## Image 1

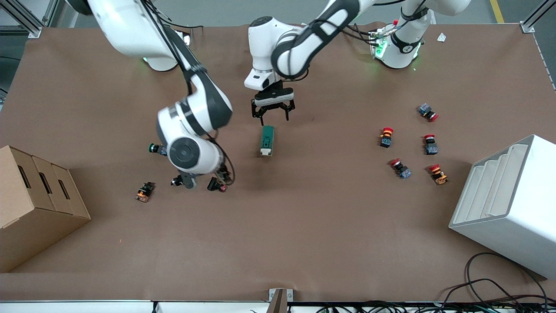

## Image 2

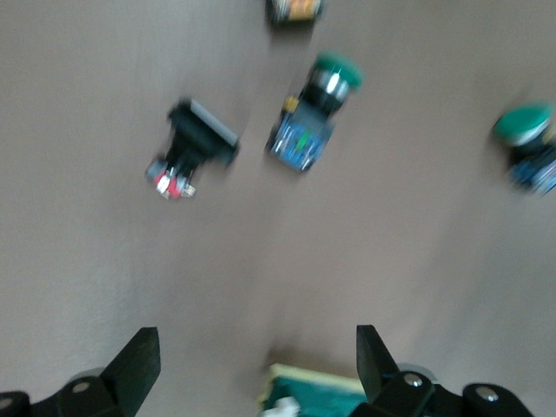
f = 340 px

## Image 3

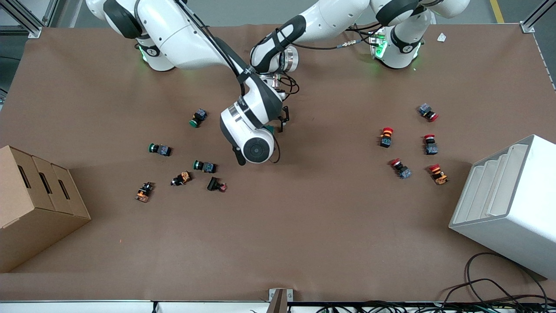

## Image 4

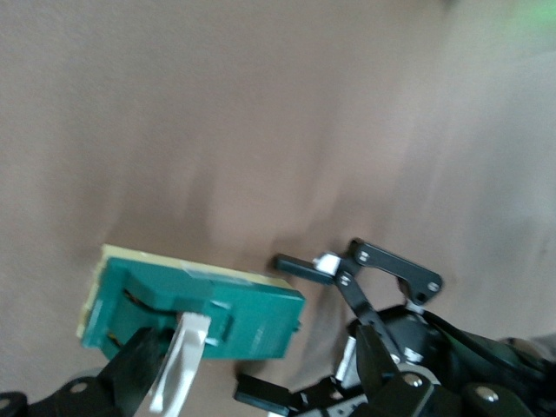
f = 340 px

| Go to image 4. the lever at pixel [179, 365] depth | 5.3 in |
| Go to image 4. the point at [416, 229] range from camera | 11.9 in |
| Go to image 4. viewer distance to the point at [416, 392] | 3.8 in |
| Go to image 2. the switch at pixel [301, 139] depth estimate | 9.1 in |
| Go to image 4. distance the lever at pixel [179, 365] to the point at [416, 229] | 9.4 in |
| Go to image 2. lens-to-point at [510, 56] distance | 11.6 in |
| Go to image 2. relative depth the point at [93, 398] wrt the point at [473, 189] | -8.6 in |
